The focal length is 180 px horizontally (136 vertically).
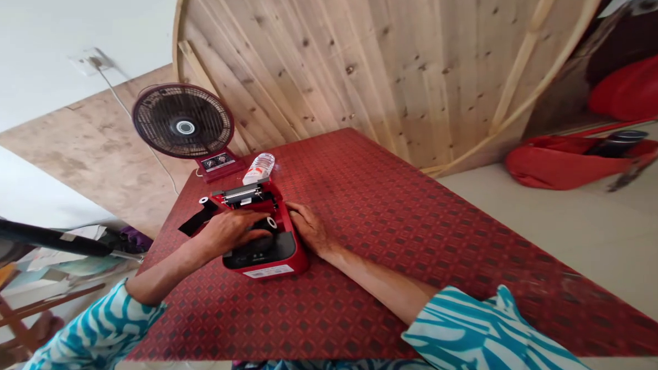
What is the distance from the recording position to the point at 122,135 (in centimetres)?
53.3

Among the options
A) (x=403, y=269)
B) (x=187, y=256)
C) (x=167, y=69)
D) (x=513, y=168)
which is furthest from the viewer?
(x=513, y=168)

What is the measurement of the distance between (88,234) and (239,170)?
5.328ft

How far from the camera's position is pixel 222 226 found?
0.744 feet

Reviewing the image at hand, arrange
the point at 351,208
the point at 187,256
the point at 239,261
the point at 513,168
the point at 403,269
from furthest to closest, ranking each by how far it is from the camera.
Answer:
the point at 513,168 > the point at 351,208 > the point at 403,269 > the point at 239,261 > the point at 187,256

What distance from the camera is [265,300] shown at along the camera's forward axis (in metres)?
0.286

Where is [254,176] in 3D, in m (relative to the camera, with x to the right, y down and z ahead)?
(-0.210, -0.031, 0.481)

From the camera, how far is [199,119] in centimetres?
53.7

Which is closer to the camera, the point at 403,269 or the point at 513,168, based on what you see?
the point at 403,269

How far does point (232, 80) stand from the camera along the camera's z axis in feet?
1.931

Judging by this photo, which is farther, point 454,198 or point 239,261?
point 454,198

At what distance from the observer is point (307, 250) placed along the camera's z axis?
13.58 inches

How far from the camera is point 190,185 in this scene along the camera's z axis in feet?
1.851

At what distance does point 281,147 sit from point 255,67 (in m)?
0.404

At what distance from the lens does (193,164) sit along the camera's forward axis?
2.520 feet

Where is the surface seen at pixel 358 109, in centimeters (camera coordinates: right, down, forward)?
(12.1, -45.6, 90.1)

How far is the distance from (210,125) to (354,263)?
713 millimetres

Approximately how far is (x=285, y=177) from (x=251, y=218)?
29.9 centimetres

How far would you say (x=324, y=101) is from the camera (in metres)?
0.797

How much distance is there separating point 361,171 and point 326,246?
301 millimetres

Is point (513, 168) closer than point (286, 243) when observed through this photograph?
No

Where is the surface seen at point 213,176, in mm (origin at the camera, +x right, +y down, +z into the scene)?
(-423, -38, 572)

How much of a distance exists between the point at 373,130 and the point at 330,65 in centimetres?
43.8
